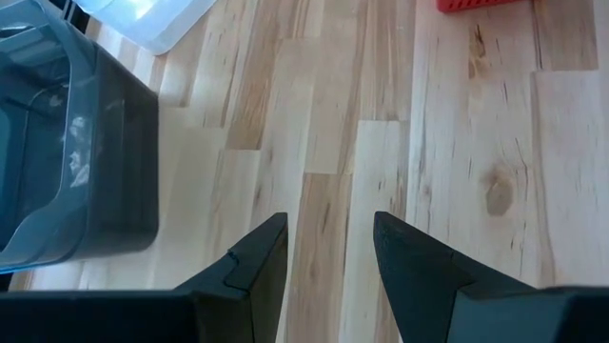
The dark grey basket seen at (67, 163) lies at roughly 0.217 metres from the camera.
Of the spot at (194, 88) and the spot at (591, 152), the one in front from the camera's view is the spot at (591, 152).
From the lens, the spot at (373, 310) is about 0.235 metres away.
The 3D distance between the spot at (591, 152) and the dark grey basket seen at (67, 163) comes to 0.376 metres.
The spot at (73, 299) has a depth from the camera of 0.034 metres.
